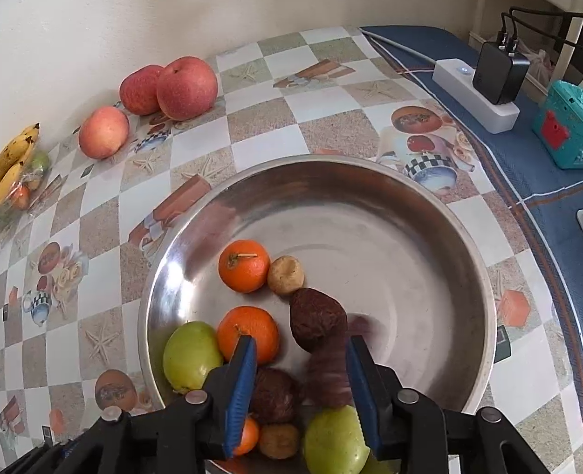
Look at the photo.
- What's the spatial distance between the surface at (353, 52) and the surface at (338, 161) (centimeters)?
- I get 24.7 cm.
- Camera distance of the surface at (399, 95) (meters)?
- I'd estimate 0.265 m.
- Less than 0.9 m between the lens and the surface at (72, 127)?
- Yep
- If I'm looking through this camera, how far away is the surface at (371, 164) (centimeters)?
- 19.9 cm from the camera.
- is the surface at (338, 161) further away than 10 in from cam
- Nope
